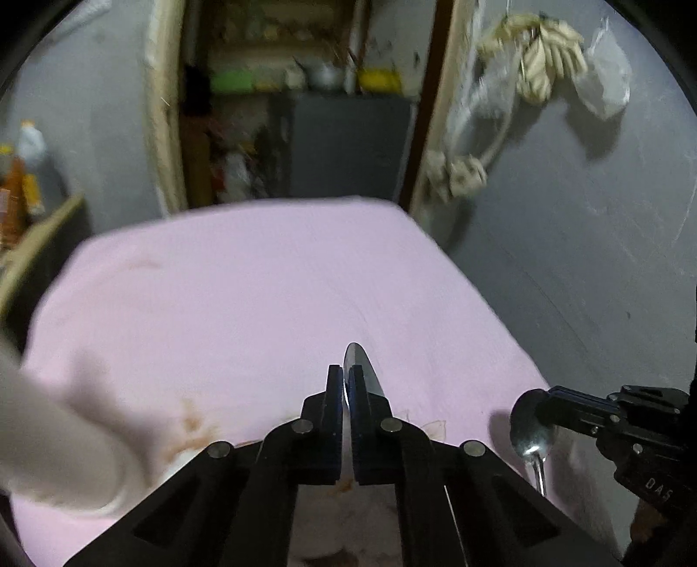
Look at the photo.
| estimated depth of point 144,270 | 7.6 in |
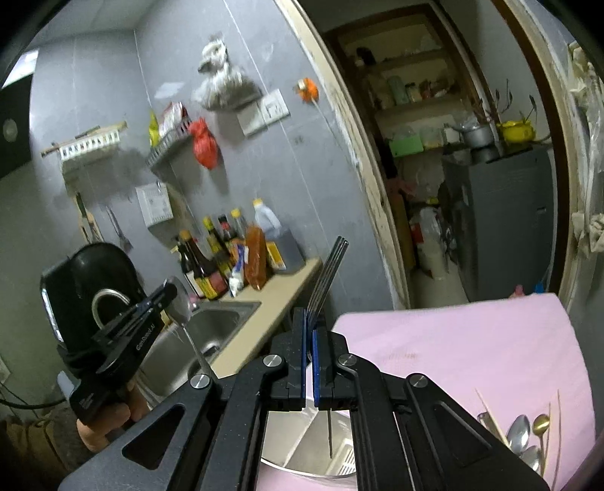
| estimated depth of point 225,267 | 32.3 in |
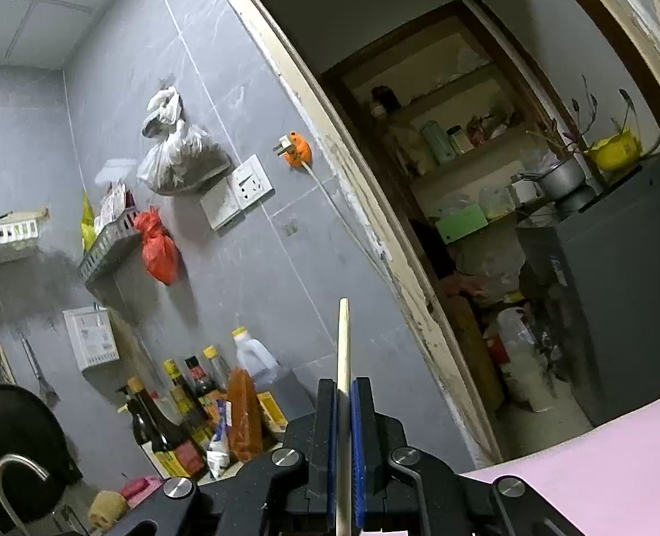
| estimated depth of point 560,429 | 43.1 in |
